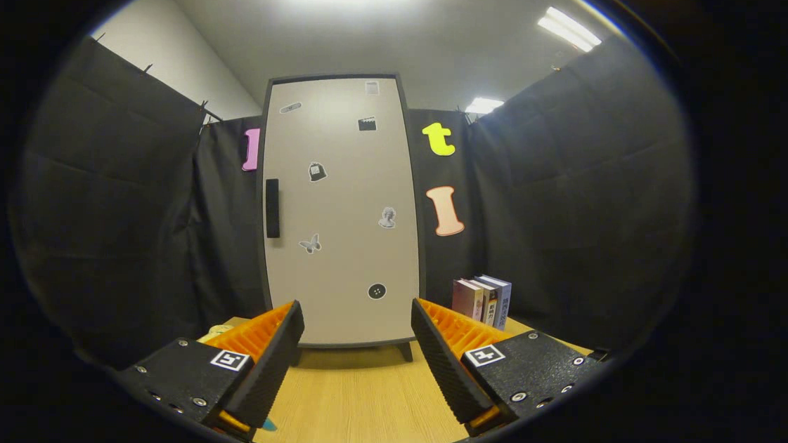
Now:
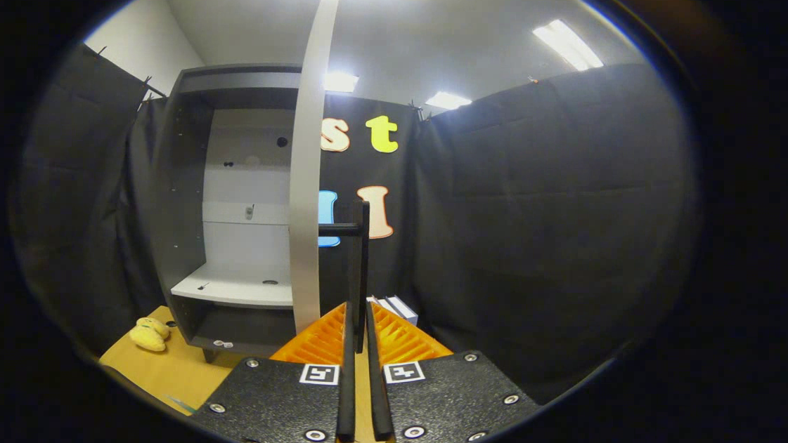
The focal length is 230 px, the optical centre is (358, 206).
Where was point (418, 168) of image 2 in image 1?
[476, 166]
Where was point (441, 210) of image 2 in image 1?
[503, 201]
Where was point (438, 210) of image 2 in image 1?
[501, 201]
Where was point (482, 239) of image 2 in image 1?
[542, 218]
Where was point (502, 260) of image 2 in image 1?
[562, 234]
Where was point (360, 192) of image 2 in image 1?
[429, 193]
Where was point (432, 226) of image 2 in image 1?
[498, 217]
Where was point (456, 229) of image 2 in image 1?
[519, 215]
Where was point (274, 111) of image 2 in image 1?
hidden
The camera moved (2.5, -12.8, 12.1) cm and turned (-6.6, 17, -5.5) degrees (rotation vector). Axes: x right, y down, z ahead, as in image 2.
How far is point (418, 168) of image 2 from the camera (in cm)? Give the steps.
In image 1: (476, 166)
Lens distortion: too large to triangulate
Depth ≈ 122.4 cm
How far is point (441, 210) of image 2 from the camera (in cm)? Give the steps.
In image 1: (503, 201)
Lens distortion: too large to triangulate
Depth ≈ 109.0 cm
